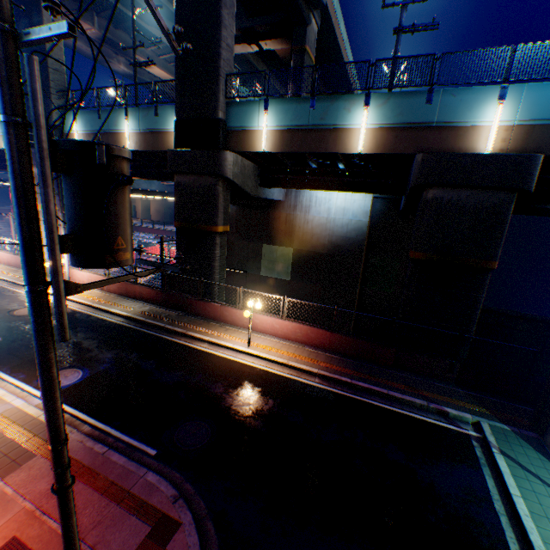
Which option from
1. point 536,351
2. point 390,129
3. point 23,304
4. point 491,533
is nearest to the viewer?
point 491,533

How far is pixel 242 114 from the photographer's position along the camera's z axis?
1493cm

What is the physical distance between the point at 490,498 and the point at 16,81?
1202 centimetres

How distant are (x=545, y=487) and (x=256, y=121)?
58.0ft

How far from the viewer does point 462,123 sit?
11461 millimetres

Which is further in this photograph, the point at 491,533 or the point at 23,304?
the point at 23,304

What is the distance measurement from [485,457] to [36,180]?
102ft

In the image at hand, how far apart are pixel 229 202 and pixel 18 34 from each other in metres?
14.3

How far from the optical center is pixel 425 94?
11711mm

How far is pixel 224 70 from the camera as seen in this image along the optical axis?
14.6 meters

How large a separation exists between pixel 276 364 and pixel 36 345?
9.73 m

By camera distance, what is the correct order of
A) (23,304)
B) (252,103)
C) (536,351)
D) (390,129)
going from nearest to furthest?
(536,351), (390,129), (252,103), (23,304)

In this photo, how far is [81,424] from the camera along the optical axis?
27.0 ft

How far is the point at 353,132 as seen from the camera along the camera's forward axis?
13.1 metres

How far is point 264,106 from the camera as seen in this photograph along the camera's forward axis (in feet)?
47.2

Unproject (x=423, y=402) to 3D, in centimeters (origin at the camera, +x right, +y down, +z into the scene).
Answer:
(549, 473, 1019)

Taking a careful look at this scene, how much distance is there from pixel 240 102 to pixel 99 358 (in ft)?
47.0

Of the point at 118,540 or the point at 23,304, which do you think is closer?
the point at 118,540

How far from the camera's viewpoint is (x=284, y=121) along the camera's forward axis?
14.2m

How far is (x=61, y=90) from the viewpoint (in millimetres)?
19844

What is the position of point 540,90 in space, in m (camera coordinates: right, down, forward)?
(10.00, -6.95, 10.38)

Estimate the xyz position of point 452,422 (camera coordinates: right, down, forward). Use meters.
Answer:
(6.20, 5.15, 9.60)

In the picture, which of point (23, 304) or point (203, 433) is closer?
point (203, 433)
